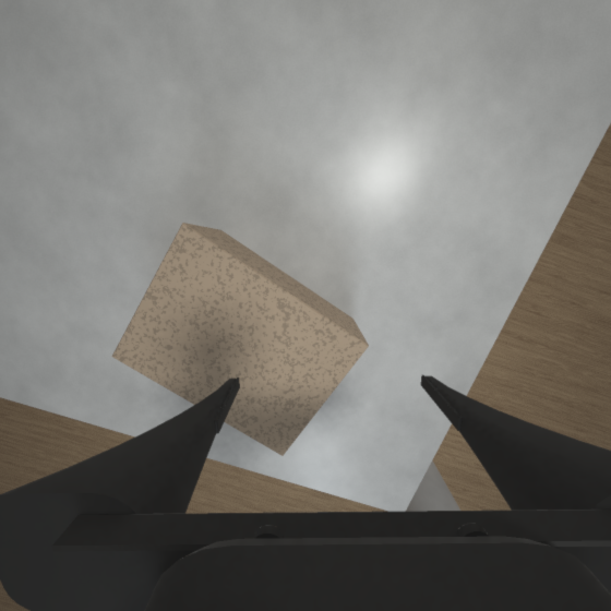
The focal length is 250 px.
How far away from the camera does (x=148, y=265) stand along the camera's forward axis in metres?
0.221

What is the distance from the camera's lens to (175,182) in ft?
0.674

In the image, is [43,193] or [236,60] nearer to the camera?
[236,60]

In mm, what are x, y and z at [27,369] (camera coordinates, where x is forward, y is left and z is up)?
(246, 268, -62)

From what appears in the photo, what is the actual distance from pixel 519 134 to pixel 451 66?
0.072 metres

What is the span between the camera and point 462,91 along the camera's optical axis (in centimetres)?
18.6

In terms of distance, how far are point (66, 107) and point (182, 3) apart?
11.6cm

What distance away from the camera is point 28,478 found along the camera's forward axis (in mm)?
1301

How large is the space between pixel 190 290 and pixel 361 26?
219mm

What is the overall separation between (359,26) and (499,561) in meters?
0.273

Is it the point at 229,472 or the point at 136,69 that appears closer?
the point at 136,69

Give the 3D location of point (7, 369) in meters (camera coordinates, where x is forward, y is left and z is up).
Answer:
(0.247, 0.289, -0.062)

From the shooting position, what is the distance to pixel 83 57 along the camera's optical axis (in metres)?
0.188

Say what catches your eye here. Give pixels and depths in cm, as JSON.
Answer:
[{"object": "box", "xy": [240, 335], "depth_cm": 16.3}]

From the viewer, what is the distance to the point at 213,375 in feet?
0.556

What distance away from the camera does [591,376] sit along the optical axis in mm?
1097

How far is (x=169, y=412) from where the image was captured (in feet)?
0.829

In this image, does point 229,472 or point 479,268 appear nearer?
point 479,268
